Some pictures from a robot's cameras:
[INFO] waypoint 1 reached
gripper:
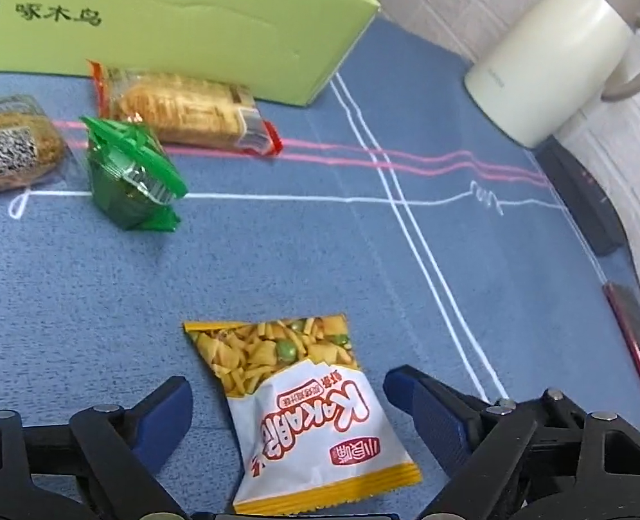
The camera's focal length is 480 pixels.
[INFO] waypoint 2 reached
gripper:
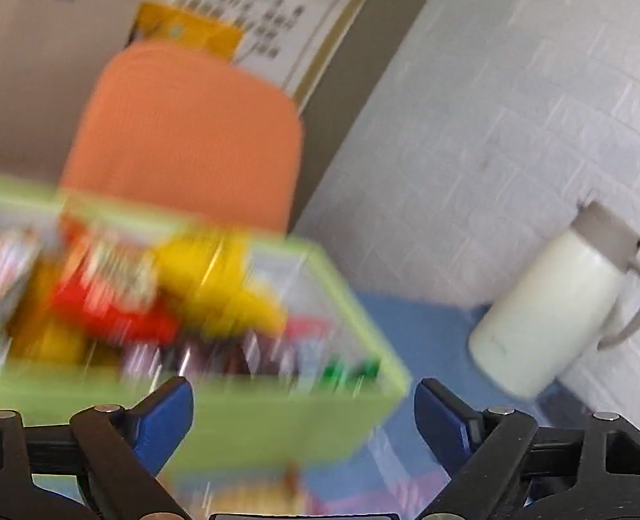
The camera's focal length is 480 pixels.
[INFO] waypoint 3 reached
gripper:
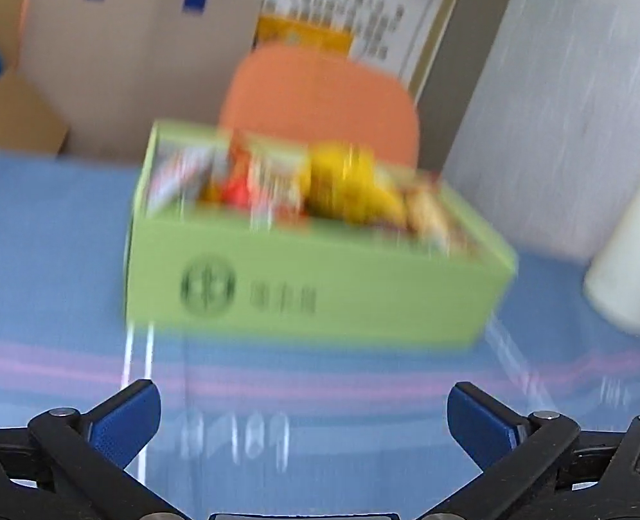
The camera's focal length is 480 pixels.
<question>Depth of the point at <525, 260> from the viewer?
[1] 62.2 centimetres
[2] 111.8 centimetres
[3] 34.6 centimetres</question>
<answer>1</answer>
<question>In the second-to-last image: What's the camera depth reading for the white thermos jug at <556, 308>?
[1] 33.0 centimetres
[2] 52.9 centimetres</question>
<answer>2</answer>
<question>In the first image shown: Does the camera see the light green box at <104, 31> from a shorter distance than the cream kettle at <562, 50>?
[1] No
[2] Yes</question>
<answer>2</answer>
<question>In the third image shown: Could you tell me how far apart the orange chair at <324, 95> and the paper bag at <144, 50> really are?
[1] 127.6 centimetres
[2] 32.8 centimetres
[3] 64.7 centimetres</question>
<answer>2</answer>
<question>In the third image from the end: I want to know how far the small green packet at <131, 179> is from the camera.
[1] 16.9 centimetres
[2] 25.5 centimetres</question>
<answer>1</answer>
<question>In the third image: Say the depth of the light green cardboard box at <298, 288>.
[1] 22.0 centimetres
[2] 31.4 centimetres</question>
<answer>2</answer>
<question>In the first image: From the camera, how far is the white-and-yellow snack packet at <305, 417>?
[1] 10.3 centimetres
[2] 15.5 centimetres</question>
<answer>2</answer>
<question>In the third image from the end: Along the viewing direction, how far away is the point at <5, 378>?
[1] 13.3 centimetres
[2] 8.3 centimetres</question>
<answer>1</answer>
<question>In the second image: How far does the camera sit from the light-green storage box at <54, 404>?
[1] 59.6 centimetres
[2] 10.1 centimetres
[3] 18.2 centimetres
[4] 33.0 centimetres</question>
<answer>3</answer>
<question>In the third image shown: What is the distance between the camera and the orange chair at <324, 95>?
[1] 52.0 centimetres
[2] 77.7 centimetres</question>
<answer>2</answer>
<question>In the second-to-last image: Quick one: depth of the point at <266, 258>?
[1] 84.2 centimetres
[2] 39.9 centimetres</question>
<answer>2</answer>
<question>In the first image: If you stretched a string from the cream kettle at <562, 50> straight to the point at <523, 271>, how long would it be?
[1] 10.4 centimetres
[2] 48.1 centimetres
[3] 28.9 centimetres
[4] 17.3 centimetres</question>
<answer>3</answer>
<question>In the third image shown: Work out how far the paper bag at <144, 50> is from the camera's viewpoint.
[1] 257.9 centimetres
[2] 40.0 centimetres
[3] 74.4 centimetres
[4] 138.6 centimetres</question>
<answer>3</answer>
